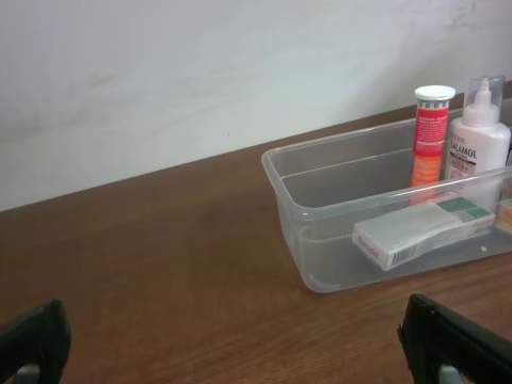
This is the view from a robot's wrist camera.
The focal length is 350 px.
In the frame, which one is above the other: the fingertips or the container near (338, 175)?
the container near (338, 175)
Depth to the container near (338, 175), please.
397 mm
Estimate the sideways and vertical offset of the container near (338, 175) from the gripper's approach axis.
114 mm right, 85 mm down
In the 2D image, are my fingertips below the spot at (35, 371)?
no
